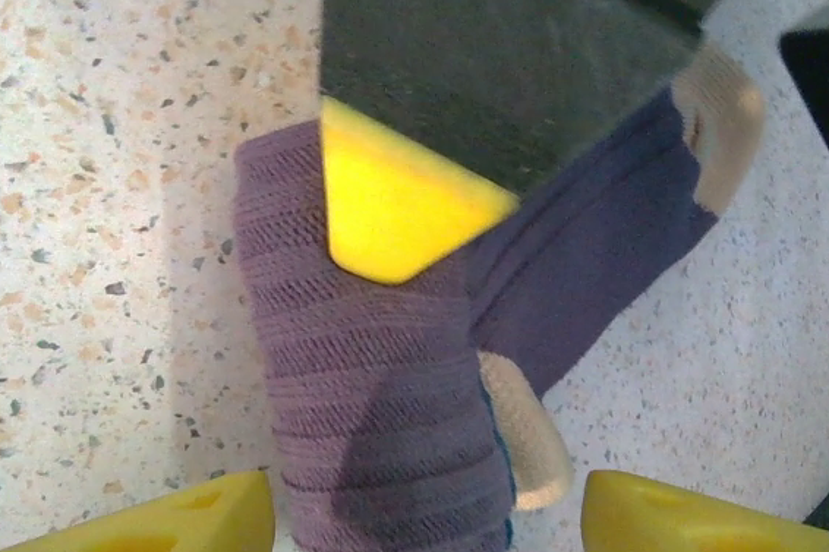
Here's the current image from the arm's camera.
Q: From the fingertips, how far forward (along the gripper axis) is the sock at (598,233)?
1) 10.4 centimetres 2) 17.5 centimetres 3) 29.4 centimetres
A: 1
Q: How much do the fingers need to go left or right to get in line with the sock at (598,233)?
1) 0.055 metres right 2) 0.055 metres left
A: 1
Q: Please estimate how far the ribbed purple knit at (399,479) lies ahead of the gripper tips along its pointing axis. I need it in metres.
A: 0.011 metres
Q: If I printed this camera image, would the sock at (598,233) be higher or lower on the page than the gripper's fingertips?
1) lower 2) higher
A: 2
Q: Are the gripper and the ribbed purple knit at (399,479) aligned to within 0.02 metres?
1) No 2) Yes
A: 2
